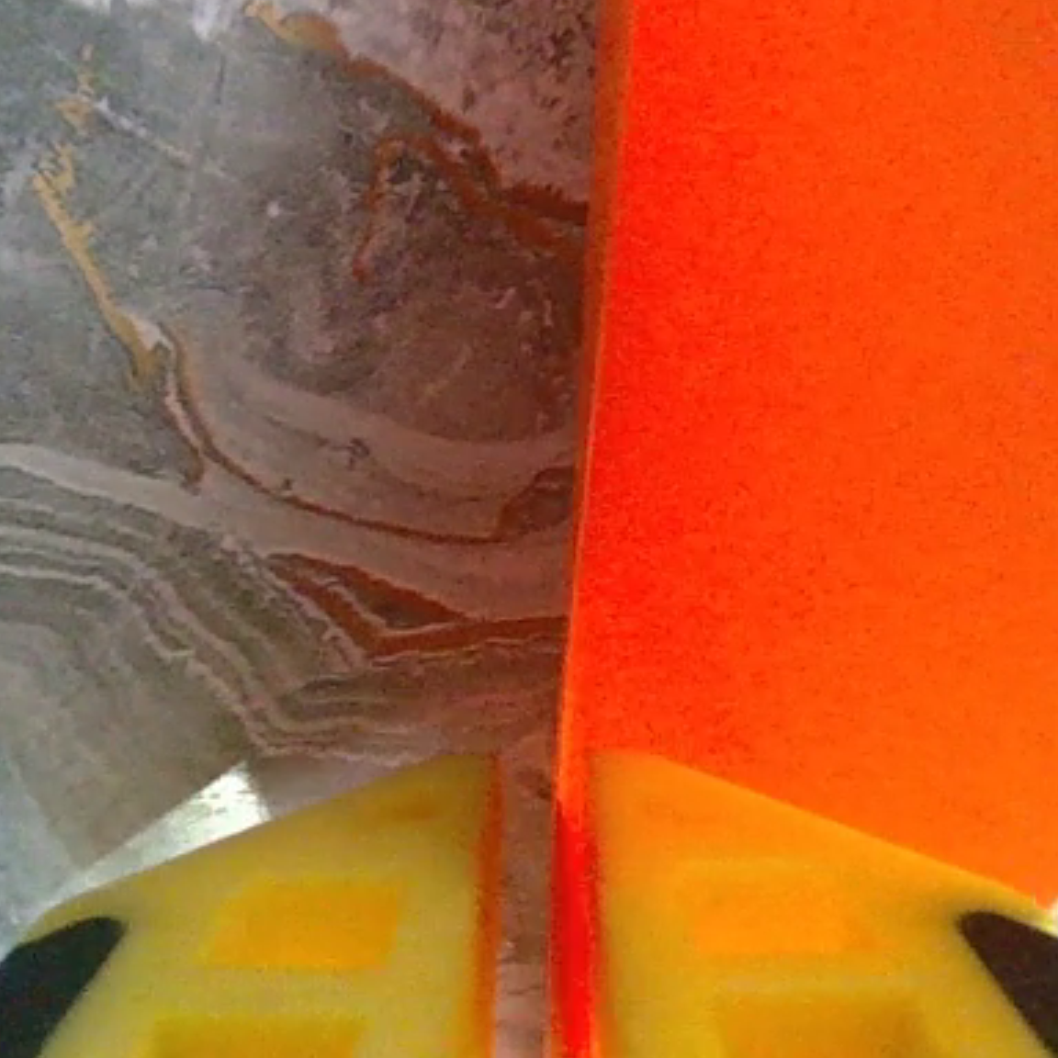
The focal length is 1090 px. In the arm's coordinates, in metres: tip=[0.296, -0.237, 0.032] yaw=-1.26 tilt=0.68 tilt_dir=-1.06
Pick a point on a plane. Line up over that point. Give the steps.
Plane: at (921, 348)
Going straight down, the gripper lands at: (425, 717)
Error right in the image ≈ 0.041 m
Error up in the image ≈ 0.035 m
Image right, in the arm's axes = (cos(yaw), sin(yaw)) = (cos(-1.26), sin(-1.26)) = (0.306, -0.952)
Image up, in the arm's axes = (-sin(yaw), cos(yaw)) = (0.952, 0.306)
Move = error right × image right + error up × image up = 0.041 × (0.306, -0.952) + 0.035 × (0.952, 0.306) = (0.046, -0.028) m
Target = tip + move = (0.296, -0.237) + (0.046, -0.028) = (0.342, -0.265) m
Length of the move = √(0.046² + (-0.028)²) = 0.054 m
Lined up before moving (within 0.02 m)? 0.054 ≥ 0.02, so no
